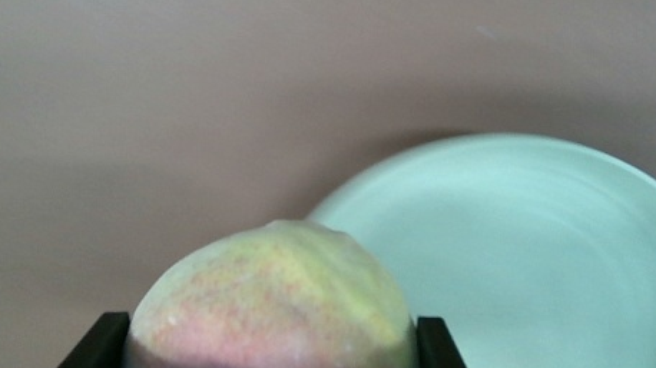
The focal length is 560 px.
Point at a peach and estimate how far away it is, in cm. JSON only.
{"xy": [269, 338], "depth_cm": 12.2}
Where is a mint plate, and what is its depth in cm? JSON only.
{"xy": [570, 272], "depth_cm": 27.1}
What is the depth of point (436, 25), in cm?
26.1
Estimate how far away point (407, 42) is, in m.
0.263
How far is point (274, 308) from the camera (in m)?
0.125
